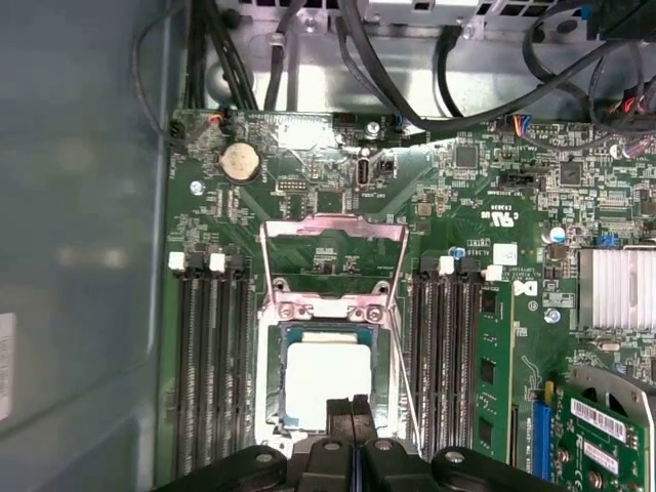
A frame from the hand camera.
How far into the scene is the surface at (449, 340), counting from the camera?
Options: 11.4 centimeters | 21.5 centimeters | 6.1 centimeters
21.5 centimeters
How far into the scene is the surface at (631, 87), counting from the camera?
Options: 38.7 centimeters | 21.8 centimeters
21.8 centimeters
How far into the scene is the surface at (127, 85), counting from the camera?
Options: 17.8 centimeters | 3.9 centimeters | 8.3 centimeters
17.8 centimeters
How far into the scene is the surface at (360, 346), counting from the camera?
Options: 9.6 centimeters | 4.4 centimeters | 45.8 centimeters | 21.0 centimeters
21.0 centimeters
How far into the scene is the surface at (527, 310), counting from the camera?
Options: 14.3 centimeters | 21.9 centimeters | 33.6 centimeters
21.9 centimeters
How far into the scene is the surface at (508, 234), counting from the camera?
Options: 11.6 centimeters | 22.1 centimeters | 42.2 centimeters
22.1 centimeters
